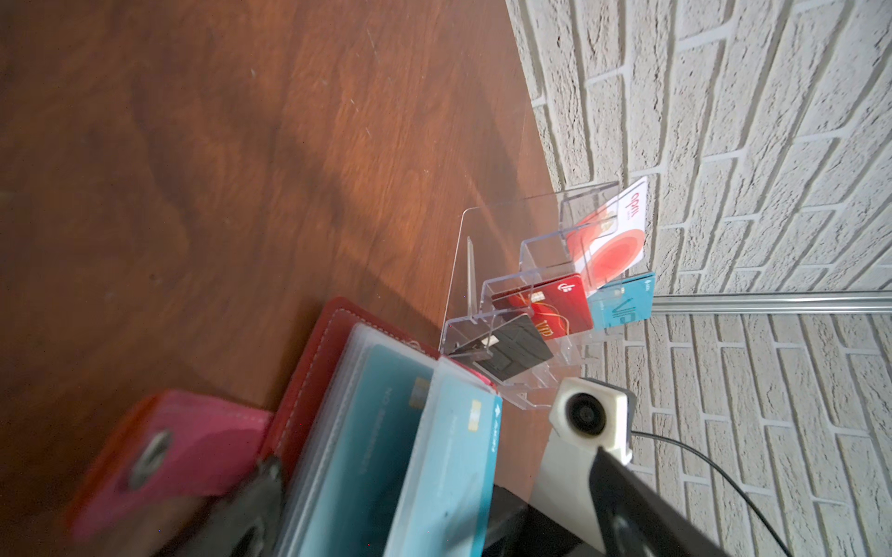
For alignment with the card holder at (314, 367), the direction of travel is left.
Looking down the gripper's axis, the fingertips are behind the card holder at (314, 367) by 2.5 cm.
